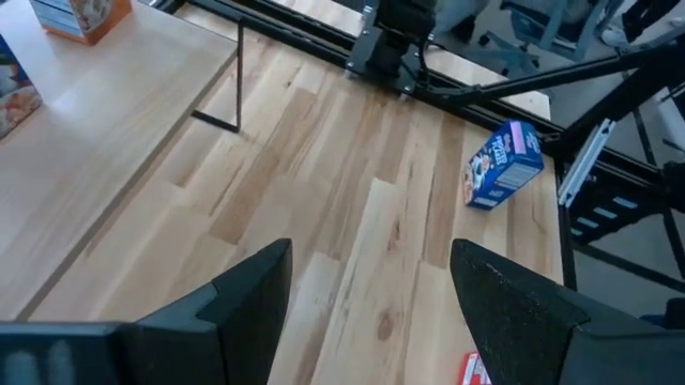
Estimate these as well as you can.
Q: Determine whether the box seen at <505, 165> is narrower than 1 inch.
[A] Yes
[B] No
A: [B] No
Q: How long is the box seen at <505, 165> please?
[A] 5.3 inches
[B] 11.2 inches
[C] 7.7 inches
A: [A] 5.3 inches
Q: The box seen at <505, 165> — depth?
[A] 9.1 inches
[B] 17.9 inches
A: [B] 17.9 inches
